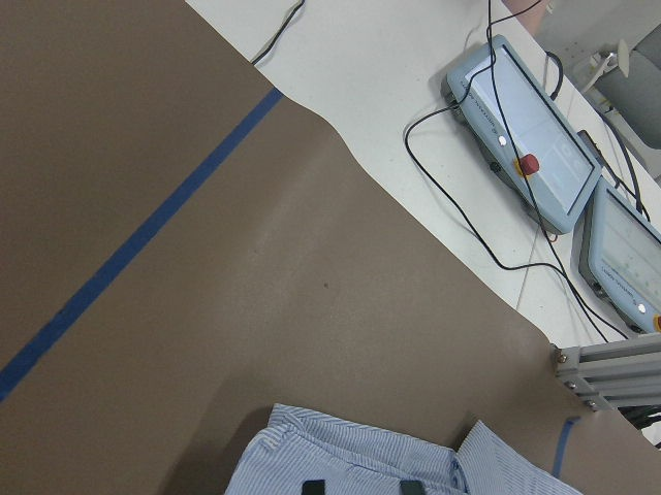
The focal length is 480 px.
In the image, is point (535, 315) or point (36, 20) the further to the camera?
point (535, 315)

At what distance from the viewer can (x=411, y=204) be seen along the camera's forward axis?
595 millimetres

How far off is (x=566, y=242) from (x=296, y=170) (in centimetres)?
55.4

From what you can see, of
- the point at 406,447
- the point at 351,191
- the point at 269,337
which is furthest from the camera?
the point at 351,191

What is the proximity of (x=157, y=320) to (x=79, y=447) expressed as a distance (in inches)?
3.00

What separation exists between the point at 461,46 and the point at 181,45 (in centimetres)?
56.2

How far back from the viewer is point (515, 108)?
0.75 meters

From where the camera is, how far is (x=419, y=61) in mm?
704

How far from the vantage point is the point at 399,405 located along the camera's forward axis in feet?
1.18

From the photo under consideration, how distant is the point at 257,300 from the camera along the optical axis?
32.4 centimetres

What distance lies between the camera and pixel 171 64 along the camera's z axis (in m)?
0.35

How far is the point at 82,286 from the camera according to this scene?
0.27 metres

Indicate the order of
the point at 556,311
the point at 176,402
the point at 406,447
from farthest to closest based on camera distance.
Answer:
the point at 556,311 → the point at 406,447 → the point at 176,402

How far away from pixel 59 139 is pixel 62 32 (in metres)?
0.08

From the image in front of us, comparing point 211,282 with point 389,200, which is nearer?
point 211,282

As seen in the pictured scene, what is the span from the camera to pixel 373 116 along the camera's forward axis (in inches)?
24.04

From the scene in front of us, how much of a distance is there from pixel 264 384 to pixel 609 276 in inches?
25.20

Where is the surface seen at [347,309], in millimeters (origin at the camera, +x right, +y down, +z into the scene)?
(12, 45, 362)

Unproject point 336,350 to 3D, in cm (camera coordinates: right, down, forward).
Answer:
(0.4, 7.2, 34.5)

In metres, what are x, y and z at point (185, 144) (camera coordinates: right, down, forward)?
(-0.101, -0.073, 0.333)

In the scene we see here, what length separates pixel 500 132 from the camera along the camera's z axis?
69.2cm

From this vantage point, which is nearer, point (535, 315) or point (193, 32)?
point (193, 32)

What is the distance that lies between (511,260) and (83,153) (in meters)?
0.56
